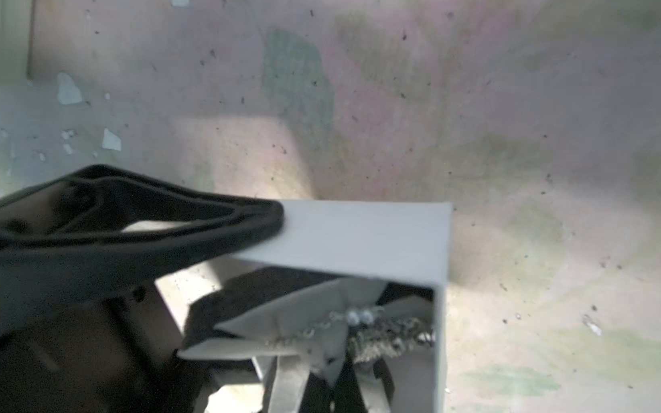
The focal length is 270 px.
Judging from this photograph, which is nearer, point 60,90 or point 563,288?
point 563,288

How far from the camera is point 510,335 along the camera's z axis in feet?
0.443

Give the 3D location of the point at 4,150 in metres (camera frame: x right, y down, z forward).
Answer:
(-0.239, -0.038, 0.193)

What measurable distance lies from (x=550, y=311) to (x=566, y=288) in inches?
0.50

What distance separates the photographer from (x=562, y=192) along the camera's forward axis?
107 mm

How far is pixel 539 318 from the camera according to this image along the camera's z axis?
0.128 m

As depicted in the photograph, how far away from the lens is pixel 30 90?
16.6 cm

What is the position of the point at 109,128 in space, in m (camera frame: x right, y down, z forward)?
(-0.132, -0.044, 0.159)

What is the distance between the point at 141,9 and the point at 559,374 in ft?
0.859

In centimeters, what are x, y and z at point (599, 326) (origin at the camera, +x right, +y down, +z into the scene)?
(11.9, 5.0, 12.2)

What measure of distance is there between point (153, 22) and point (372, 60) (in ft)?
0.352

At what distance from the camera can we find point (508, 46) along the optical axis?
0.096 metres

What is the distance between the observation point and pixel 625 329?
11.9 cm

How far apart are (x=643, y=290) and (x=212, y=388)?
0.183 m

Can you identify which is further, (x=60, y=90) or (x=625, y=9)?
(x=60, y=90)

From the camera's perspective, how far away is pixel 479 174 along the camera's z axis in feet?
0.371

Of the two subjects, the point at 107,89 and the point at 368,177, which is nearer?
the point at 368,177

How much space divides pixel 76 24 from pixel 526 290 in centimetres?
25.6

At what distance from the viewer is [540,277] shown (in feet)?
0.396

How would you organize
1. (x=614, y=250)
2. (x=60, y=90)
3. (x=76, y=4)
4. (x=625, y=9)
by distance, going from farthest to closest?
(x=60, y=90)
(x=76, y=4)
(x=614, y=250)
(x=625, y=9)

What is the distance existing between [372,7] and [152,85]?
0.116m

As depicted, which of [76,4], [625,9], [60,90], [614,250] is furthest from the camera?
[60,90]

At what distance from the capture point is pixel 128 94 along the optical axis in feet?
0.481
